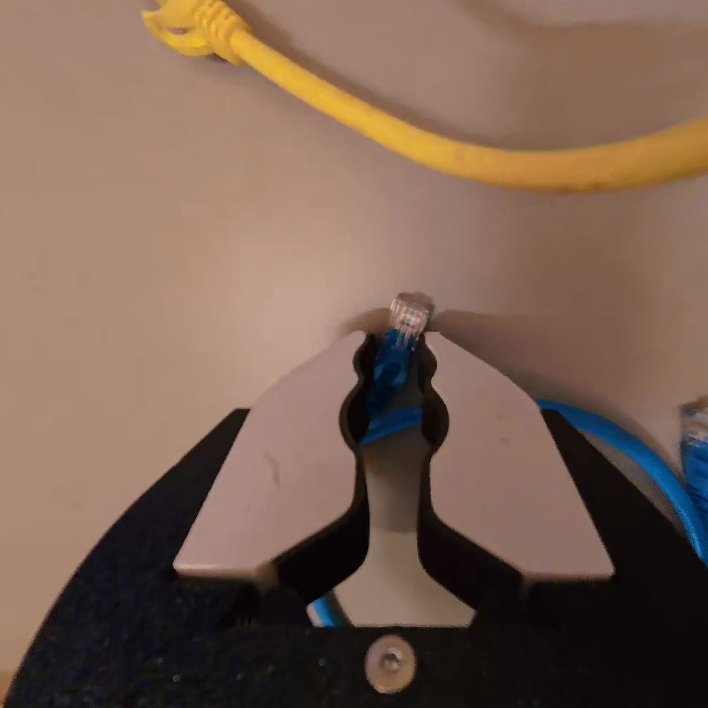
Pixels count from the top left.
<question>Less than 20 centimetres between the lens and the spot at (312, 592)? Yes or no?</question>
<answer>Yes</answer>
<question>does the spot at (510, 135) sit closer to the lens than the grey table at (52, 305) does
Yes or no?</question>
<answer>Yes</answer>
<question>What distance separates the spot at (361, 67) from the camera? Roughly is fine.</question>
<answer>13 centimetres.</answer>
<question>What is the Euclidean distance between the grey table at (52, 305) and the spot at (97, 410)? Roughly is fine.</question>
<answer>Just about 4 centimetres.</answer>
